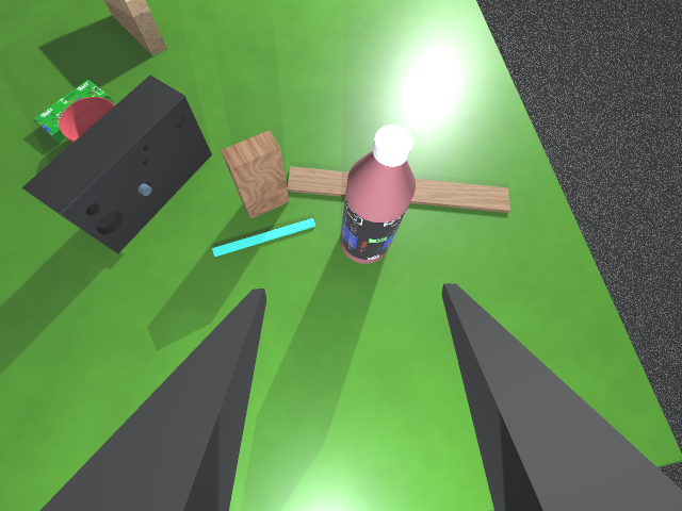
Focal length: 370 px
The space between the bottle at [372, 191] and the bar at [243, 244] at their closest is 34 millimetres.
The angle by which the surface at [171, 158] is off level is 90 degrees.
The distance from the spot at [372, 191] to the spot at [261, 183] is 156 millimetres.
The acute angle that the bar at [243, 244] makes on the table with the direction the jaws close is 19 degrees.
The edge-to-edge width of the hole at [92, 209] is 15 millimetres.
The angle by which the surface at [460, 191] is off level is 0 degrees.
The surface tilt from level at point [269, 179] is 90 degrees.
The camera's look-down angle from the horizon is 70 degrees.
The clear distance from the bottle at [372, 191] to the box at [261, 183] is 80 millimetres.
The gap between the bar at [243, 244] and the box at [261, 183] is 26 millimetres.
